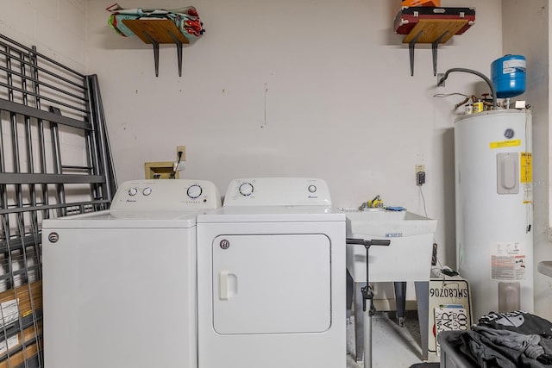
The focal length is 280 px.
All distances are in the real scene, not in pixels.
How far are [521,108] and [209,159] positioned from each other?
6.72 feet

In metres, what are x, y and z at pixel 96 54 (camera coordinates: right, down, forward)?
(-1.38, -0.99, 2.15)

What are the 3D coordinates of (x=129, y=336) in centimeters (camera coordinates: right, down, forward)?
(-62, 65, 120)

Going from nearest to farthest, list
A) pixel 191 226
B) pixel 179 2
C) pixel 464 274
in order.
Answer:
pixel 191 226, pixel 464 274, pixel 179 2

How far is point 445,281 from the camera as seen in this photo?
173cm

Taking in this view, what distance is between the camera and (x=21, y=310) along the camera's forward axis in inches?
51.4

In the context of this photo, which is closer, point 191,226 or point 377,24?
point 191,226

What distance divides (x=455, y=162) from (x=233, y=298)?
1.66 meters

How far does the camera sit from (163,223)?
119 cm

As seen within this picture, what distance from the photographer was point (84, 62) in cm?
213

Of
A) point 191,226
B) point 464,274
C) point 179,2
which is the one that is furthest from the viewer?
point 179,2

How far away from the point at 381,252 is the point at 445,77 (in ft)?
4.63

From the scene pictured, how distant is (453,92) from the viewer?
210 cm

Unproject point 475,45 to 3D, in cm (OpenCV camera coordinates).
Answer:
(150, -104, 211)

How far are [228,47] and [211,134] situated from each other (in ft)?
2.19

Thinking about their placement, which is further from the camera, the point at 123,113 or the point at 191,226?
the point at 123,113

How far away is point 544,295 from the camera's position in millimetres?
1739

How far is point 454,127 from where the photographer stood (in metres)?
1.88

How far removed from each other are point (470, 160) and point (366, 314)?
114cm

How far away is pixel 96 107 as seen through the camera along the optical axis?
2.05 metres

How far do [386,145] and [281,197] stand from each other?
0.97 m

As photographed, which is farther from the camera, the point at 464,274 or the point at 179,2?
the point at 179,2

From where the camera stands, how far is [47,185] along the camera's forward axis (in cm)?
172
